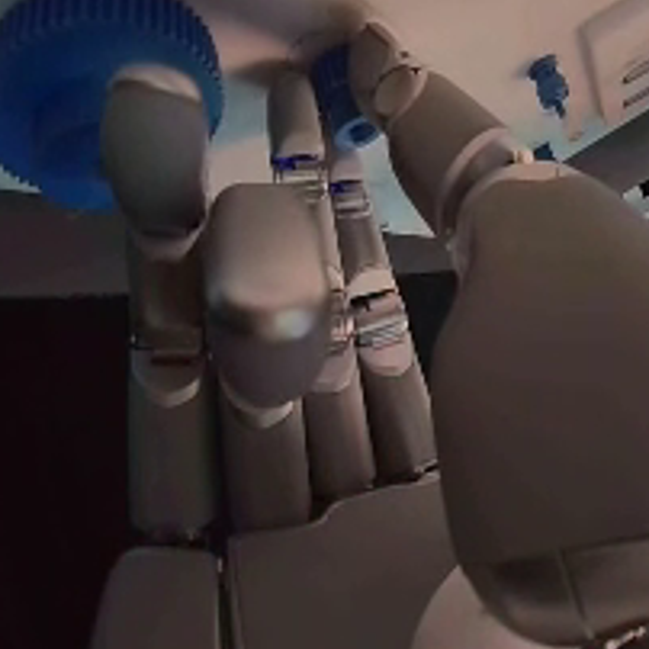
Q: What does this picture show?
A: A grey-brown robotic hand with jointed fingers reaches toward a pale surface with several blue parts on it.
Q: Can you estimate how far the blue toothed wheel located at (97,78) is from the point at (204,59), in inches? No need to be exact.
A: Approximately 1in.
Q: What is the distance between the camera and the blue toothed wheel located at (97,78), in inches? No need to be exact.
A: Approximately 3in.
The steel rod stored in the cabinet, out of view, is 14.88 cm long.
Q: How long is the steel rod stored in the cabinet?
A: 14.88 cm
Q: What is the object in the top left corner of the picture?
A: A blue gear
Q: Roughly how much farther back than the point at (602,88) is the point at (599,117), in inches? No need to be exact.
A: Approximately 2in.
